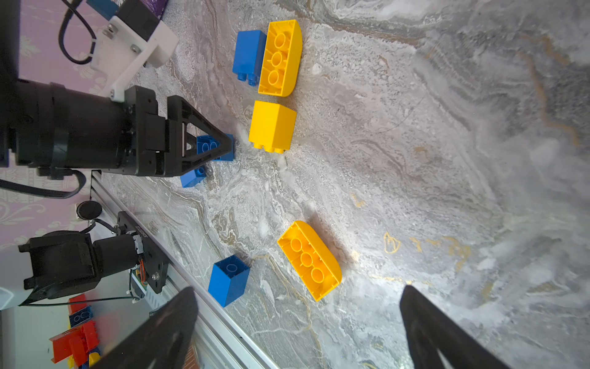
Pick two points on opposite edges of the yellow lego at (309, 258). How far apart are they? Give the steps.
Actual size ≈ 3.8 cm
Endpoints: (295, 269), (327, 247)
Size in pixels = sqrt((327 - 295)^2 + (269 - 247)^2) = 39 px
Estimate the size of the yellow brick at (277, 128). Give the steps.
Actual size ≈ 4.4 cm
Endpoints: (251, 124), (293, 131)
Size in pixels = sqrt((293 - 251)^2 + (131 - 124)^2) = 43 px
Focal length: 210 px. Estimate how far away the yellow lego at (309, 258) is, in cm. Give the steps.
Distance = focal length * actual size / size in pixels = 210 * 3.8 / 39 = 20.5 cm
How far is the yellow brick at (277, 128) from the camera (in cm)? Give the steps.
Distance = focal length * actual size / size in pixels = 210 * 4.4 / 43 = 21.5 cm
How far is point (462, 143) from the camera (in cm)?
14.9
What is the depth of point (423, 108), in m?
0.161
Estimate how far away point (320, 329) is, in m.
0.217
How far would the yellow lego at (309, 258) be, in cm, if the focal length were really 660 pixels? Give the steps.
Distance = focal length * actual size / size in pixels = 660 * 3.8 / 39 = 64.3 cm
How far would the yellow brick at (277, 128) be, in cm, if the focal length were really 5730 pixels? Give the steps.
Distance = focal length * actual size / size in pixels = 5730 * 4.4 / 43 = 586.3 cm
